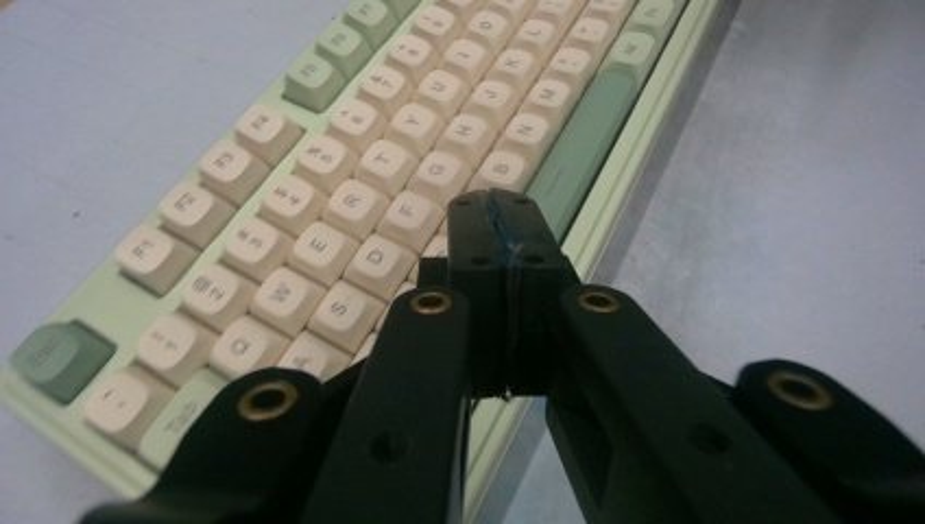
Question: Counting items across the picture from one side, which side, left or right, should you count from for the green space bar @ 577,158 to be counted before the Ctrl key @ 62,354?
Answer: right

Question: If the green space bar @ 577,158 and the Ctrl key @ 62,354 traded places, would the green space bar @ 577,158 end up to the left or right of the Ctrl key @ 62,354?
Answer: left

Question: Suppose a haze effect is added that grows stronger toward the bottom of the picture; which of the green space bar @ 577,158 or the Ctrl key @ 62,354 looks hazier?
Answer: the Ctrl key

